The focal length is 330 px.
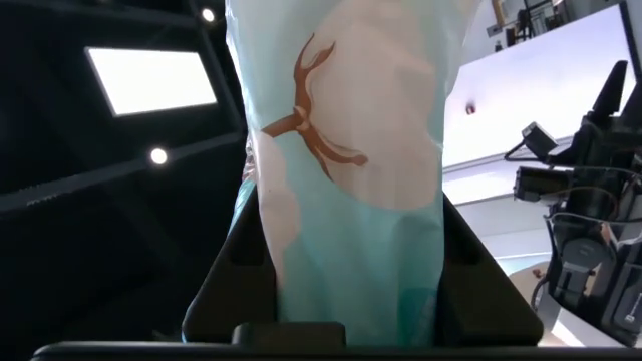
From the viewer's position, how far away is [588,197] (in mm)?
395

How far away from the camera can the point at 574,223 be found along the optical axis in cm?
41.2

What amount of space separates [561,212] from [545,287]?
12.5cm

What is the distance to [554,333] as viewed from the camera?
1.556 feet

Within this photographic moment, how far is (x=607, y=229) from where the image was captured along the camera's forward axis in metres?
0.398

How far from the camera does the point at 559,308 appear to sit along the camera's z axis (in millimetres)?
460

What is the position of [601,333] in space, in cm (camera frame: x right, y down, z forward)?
(38.7, 20.9, 44.1)

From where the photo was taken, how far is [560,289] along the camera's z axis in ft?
1.486

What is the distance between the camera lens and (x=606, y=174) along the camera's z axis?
381 millimetres

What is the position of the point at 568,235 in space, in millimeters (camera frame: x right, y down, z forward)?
(326, 72, 420)

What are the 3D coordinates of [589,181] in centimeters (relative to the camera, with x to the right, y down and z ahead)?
(32.9, 0.2, 39.0)

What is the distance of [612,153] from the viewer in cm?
37.2

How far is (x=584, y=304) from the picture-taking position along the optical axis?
1.454 ft
